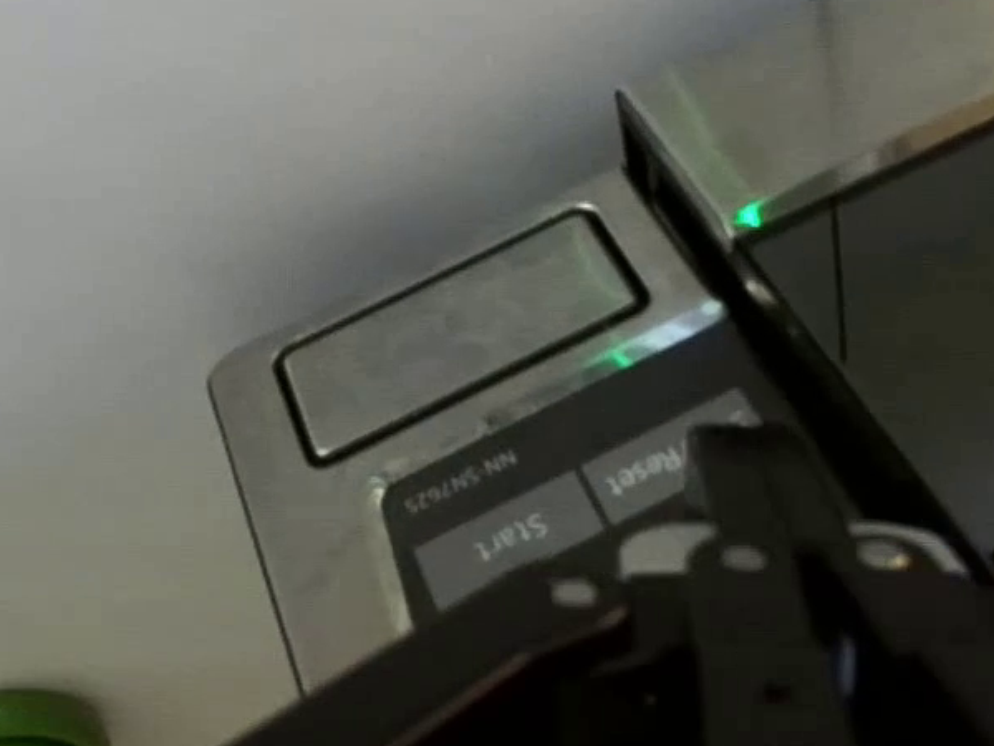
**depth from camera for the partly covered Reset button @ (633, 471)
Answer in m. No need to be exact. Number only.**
0.19

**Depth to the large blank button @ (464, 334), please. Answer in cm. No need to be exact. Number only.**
21

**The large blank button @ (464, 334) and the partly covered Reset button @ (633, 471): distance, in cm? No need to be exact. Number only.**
4

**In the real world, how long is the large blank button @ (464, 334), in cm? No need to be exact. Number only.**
6

